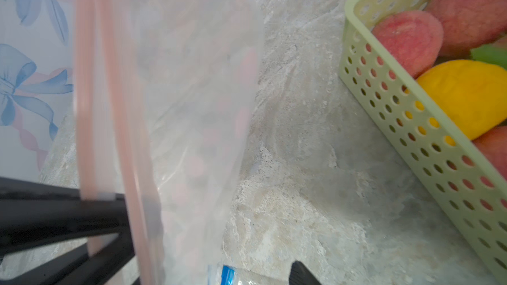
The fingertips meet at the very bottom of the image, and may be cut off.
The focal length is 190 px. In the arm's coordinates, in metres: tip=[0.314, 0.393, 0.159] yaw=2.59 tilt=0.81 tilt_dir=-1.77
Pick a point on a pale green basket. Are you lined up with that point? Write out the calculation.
Pale green basket: pixel (440, 160)
Going straight down, the gripper lands at: (269, 244)
Offset right in the image ≈ 0.142 m
Offset up in the image ≈ 0.067 m
Image right, in the arm's axes = (cos(yaw), sin(yaw)) = (cos(2.59), sin(2.59)) = (-0.852, 0.524)
Image up, in the arm's axes = (-sin(yaw), cos(yaw)) = (-0.524, -0.852)
Move = offset right × image right + offset up × image up = 0.142 × (-0.852, 0.524) + 0.067 × (-0.524, -0.852) = (-0.156, 0.017) m
Goal = tip + move = (0.314, 0.393) + (-0.156, 0.017) = (0.158, 0.410) m
Length of the move = √((-0.156)² + 0.017²) = 0.157 m
Lined up (within 0.02 m)? 0.157 ≥ 0.02, so no
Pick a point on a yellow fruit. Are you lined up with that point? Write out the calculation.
Yellow fruit: pixel (453, 85)
Going straight down, the gripper lands at: (269, 244)
Offset right in the image ≈ 0.156 m
Offset up in the image ≈ 0.119 m
Image right, in the arm's axes = (cos(yaw), sin(yaw)) = (cos(2.59), sin(2.59)) = (-0.852, 0.524)
Image up, in the arm's axes = (-sin(yaw), cos(yaw)) = (-0.524, -0.852)
Move = offset right × image right + offset up × image up = 0.156 × (-0.852, 0.524) + 0.119 × (-0.524, -0.852) = (-0.195, -0.020) m
Goal = tip + move = (0.314, 0.393) + (-0.195, -0.020) = (0.119, 0.373) m
Length of the move = √((-0.195)² + (-0.020)²) = 0.196 m
Lined up (within 0.02 m)? 0.196 ≥ 0.02, so no
